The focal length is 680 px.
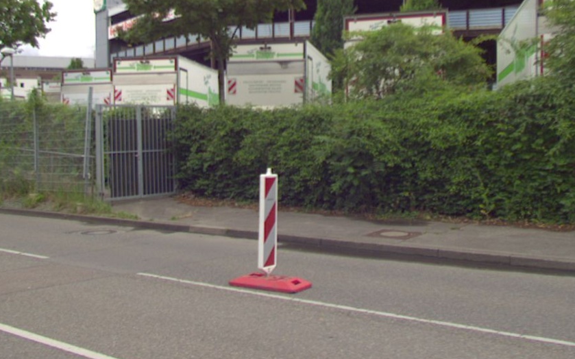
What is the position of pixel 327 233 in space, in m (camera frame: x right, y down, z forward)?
(0.63, 0.84, 11.22)

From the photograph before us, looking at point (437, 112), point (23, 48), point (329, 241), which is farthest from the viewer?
point (23, 48)

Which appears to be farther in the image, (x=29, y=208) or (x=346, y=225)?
(x=29, y=208)

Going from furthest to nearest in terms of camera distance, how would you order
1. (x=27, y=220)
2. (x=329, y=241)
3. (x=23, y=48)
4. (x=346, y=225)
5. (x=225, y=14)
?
(x=23, y=48)
(x=225, y=14)
(x=27, y=220)
(x=346, y=225)
(x=329, y=241)

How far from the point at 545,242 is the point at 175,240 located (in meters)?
5.55

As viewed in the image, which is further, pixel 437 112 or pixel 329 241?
pixel 437 112

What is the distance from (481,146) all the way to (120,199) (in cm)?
838

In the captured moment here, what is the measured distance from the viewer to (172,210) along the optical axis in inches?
575

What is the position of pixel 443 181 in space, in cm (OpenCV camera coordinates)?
(291, 3, 1326)

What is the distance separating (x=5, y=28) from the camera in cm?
2783

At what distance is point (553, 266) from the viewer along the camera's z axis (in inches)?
359

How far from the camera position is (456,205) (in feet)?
42.9

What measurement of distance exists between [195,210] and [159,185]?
265 centimetres

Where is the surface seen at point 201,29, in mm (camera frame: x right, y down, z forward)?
(-2280, -3838, 17714)

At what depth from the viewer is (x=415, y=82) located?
15.2 m

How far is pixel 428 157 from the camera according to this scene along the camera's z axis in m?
13.1

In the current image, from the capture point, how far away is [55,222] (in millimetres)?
13877

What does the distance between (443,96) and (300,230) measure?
13.0 feet

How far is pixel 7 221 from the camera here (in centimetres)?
1389

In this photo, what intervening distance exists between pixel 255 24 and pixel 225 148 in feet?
11.3

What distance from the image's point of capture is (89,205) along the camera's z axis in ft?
49.7

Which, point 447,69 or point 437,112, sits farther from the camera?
point 447,69

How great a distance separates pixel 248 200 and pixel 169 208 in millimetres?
1845
